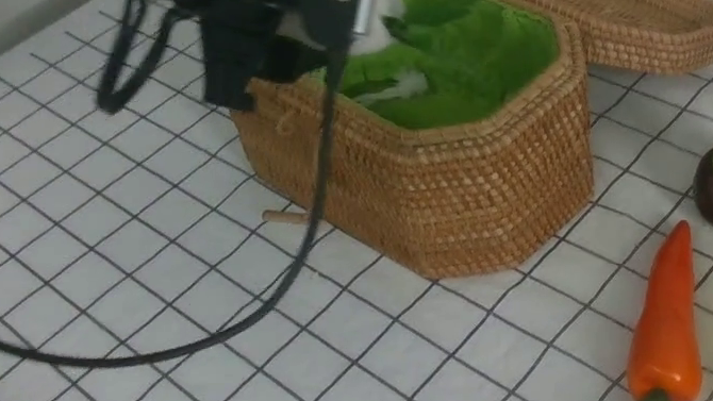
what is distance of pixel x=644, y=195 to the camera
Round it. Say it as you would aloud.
Sixty-six centimetres.

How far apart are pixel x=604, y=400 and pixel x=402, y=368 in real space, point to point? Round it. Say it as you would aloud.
Thirteen centimetres.

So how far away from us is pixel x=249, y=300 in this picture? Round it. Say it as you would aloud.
Sixty-eight centimetres.

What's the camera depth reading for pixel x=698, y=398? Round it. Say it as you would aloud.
Fifty-four centimetres.

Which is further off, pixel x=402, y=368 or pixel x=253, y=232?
Pixel x=253, y=232.

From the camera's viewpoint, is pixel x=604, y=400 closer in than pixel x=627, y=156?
Yes.

